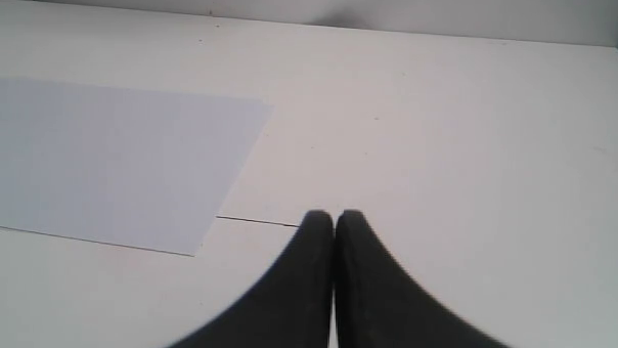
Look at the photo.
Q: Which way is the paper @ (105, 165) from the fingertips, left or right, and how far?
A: left by 18.3 centimeters
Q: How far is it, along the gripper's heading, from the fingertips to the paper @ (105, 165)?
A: ~29.0 centimeters
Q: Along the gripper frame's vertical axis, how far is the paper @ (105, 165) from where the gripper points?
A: down by 10.2 centimeters
